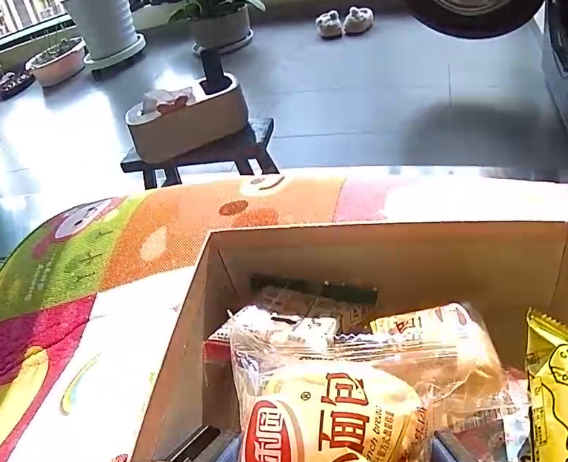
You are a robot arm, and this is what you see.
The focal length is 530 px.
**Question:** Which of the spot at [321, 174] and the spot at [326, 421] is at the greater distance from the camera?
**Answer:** The spot at [321, 174] is further away.

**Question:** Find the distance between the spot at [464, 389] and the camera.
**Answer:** Depth: 207 millimetres.

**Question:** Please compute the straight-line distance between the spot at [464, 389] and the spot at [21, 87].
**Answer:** Roughly 2975 millimetres in a straight line.

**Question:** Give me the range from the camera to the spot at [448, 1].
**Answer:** It's 1509 millimetres away.

